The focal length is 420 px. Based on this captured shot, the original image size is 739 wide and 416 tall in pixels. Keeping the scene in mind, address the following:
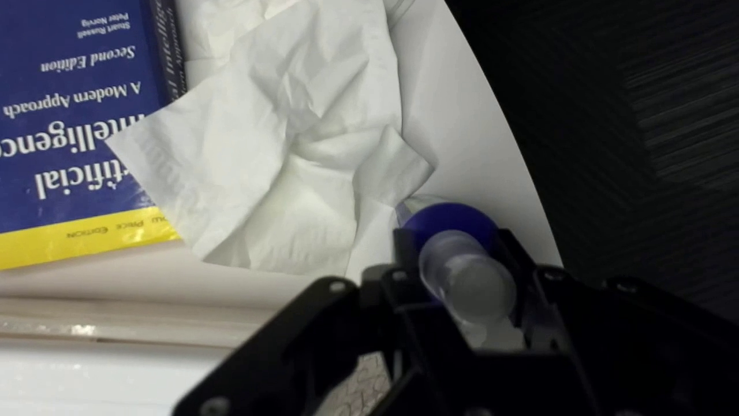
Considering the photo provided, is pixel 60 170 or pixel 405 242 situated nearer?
pixel 405 242

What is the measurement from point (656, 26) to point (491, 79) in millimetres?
422

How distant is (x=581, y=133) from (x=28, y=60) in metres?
1.113

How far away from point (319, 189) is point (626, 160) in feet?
3.465

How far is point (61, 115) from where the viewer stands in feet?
0.915

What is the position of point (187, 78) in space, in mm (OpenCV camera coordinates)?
(-135, -95, 309)

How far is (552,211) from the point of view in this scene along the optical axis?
110.4cm

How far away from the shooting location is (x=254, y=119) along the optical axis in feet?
0.883

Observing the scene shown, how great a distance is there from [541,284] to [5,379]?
24.5 centimetres

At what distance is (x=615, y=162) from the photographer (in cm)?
108.9

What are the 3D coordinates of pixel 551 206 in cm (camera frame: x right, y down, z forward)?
(46.6, -0.6, 110.3)

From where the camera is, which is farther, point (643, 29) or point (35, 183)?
point (643, 29)

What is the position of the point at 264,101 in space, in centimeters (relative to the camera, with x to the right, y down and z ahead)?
(-6.9, -6.8, 26.8)

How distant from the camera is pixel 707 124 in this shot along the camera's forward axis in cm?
107.0

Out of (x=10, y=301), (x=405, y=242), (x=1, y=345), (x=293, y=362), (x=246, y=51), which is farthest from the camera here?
(x=10, y=301)

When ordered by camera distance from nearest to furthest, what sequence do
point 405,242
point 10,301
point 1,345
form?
point 405,242
point 1,345
point 10,301

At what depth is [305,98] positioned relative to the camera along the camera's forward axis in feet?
0.935

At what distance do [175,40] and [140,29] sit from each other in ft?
0.104

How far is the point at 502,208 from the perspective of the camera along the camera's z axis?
1.060 feet

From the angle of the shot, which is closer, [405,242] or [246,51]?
[405,242]

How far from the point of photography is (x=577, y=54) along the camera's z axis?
1067 mm

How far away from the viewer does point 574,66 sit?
1069 millimetres

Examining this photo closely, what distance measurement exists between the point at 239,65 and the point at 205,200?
0.090 meters
